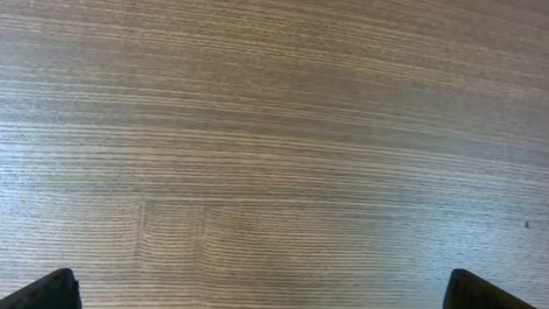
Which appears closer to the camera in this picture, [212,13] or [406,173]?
[212,13]

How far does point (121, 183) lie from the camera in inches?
9.20

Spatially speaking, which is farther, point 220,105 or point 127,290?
point 220,105

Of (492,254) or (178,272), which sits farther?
(492,254)

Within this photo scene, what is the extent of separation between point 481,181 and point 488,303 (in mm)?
247

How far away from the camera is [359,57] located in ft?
0.926

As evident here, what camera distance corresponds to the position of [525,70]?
31.8 cm

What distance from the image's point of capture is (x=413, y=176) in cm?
28.2

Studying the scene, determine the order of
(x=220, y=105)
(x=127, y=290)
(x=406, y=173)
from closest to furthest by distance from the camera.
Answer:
(x=127, y=290) → (x=220, y=105) → (x=406, y=173)

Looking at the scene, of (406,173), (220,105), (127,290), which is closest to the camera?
(127,290)

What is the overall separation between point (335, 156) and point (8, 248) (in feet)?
0.695

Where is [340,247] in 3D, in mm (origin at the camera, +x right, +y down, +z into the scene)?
(46, 64, 263)

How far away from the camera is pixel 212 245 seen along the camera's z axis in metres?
0.243

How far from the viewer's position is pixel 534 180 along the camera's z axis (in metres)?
0.308

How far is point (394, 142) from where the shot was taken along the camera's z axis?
28.1cm

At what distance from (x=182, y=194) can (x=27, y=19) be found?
146mm

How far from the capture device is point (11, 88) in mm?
225

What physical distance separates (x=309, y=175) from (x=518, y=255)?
180 mm

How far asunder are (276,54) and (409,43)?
0.107 m

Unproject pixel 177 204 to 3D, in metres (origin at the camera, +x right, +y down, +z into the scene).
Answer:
(-0.062, 0.032, 0.240)

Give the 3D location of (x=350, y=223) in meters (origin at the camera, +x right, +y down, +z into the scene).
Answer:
(0.053, 0.048, 0.266)

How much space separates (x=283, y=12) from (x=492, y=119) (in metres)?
0.186

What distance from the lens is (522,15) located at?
0.323 m
